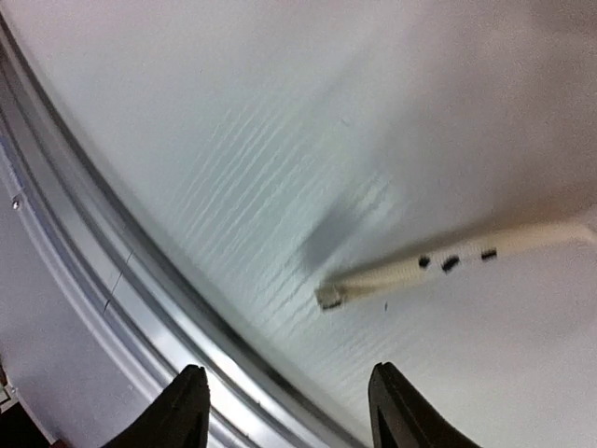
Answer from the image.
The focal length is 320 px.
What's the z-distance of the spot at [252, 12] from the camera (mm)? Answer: The spot at [252, 12] sits about 122 millimeters away.
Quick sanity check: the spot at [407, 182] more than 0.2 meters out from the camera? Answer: nope
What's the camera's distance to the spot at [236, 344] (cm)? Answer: It's roughly 15.7 centimeters from the lens.
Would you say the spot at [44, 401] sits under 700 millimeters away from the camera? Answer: yep
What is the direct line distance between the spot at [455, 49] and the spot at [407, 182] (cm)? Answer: Around 5.6 centimeters.
